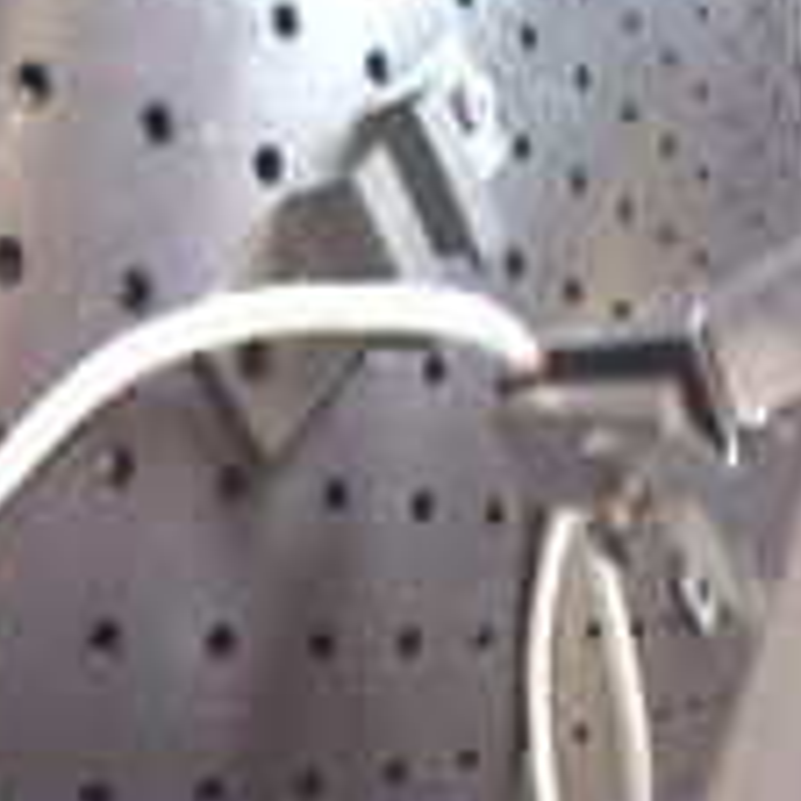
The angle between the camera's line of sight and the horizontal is 51 deg.
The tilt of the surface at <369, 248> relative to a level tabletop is 88 deg.
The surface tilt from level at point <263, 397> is 2 deg.
